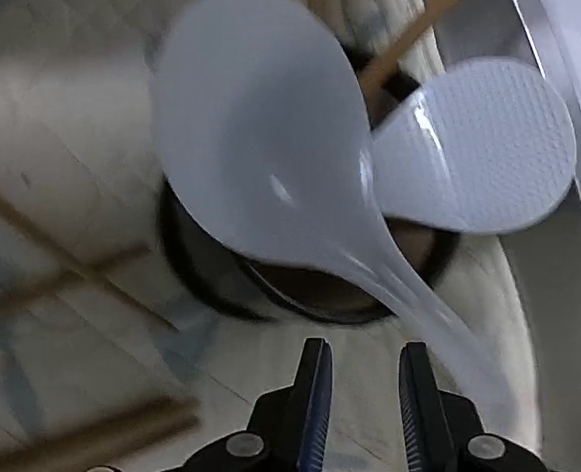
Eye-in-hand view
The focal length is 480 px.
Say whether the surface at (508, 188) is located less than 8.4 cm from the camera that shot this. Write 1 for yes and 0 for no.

0

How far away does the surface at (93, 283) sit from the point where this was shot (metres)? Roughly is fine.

approximately 0.23 m

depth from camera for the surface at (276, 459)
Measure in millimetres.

approximately 78 mm

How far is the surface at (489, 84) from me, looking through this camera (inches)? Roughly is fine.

approximately 6 in

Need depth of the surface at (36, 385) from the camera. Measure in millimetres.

approximately 212 mm

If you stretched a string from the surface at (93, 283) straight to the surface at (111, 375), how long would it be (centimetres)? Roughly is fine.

approximately 5 cm

